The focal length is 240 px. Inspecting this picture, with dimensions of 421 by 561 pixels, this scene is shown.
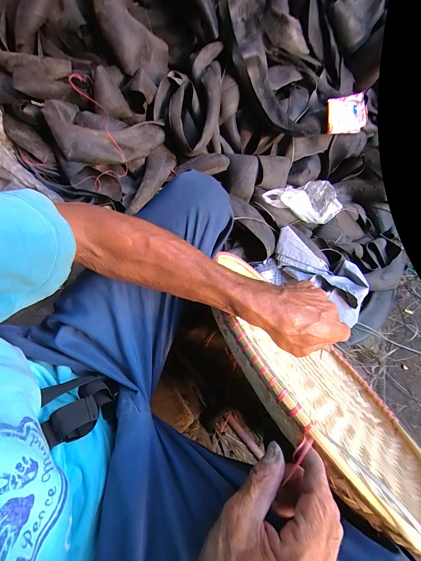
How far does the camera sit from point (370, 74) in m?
0.751

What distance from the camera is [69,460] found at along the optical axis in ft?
0.937

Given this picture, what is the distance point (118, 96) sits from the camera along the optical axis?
25.65 inches

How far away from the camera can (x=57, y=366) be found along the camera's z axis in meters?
0.329

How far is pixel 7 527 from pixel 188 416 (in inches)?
15.55

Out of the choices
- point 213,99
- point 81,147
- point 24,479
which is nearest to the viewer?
point 24,479

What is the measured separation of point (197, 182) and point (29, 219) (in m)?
0.211

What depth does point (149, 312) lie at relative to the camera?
1.130 feet

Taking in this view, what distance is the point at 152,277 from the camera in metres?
0.285

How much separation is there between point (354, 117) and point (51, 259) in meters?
0.913

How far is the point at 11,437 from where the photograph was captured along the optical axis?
0.681ft

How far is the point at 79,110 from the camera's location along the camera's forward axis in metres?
0.658

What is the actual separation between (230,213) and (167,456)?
0.338 meters

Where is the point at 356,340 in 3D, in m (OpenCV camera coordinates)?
(0.436, 0.179, 0.715)

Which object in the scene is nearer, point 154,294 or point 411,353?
point 154,294

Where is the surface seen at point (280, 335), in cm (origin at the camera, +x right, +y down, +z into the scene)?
(8.2, 6.4, 28.1)

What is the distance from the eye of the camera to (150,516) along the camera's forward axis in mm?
270

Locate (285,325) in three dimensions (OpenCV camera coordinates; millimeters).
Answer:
(86, 52, 275)

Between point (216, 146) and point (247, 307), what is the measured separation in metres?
0.688

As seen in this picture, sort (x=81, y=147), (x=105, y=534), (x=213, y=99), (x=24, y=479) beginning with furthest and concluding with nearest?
(x=213, y=99) → (x=81, y=147) → (x=105, y=534) → (x=24, y=479)

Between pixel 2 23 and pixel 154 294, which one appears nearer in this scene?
pixel 154 294

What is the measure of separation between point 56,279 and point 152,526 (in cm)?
29.1

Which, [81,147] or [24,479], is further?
[81,147]
